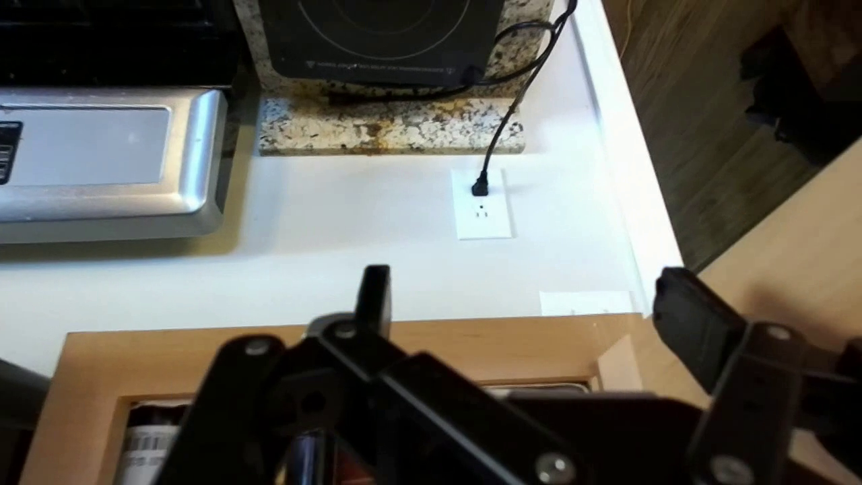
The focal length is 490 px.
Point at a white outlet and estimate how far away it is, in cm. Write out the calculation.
Pixel: (482, 223)
Endpoints: (453, 205), (508, 201)
Size in the image = √((508 − 453)² + (205 − 201)²) = 55 px
Physical size ≈ 8.4 cm
Distance = focal length × physical size / size in the image = 490 × 8.4 / 55 = 74.8 cm
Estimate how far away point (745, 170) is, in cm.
261.8
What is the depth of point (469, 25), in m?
0.63
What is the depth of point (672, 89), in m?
2.10
